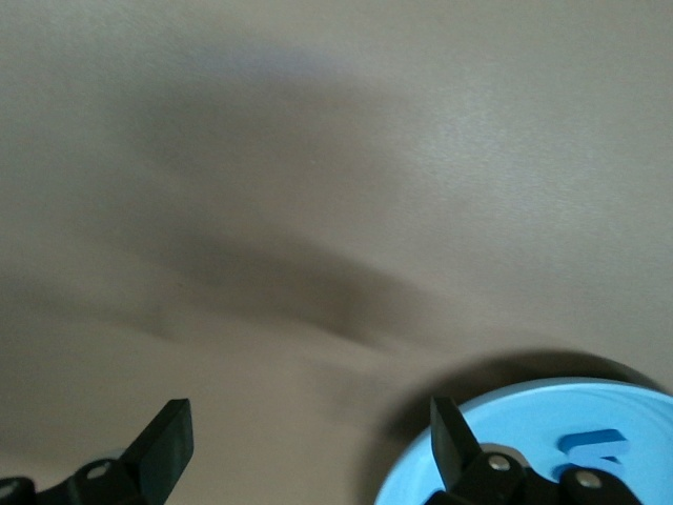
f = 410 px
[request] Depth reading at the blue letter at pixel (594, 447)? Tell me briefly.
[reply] Roughly 20.8 centimeters from the viewpoint.
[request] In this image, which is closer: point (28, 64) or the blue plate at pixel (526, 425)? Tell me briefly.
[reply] Looks like point (28, 64).
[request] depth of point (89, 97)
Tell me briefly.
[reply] Around 17.7 centimeters.
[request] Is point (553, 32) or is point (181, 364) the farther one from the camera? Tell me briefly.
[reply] Point (181, 364) is deeper.
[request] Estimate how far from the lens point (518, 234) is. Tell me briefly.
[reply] Roughly 18.8 centimeters.
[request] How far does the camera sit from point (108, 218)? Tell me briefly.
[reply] Roughly 19.2 centimeters.
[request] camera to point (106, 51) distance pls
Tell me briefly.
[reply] Looks like 17.1 centimeters.
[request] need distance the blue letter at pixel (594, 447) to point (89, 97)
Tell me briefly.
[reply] The distance is about 29.6 centimeters.
